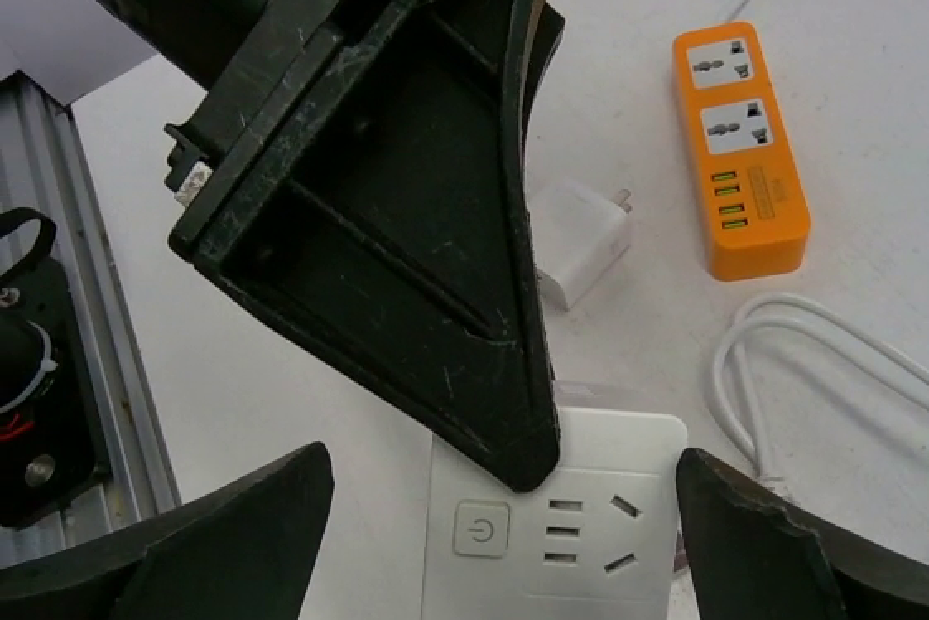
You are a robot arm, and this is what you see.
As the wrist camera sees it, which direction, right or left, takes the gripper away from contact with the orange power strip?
Left.
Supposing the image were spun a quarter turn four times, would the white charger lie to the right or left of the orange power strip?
Left.
